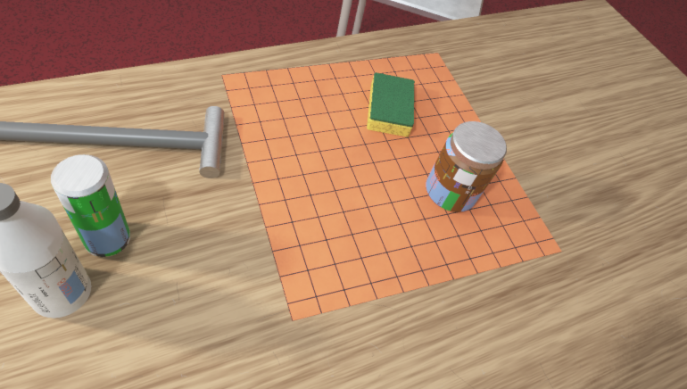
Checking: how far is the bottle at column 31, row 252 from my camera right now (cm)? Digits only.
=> 43.9
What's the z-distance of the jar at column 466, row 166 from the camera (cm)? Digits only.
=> 63.4
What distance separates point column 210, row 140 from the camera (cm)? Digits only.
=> 68.1
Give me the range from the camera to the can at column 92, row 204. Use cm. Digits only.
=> 50.1
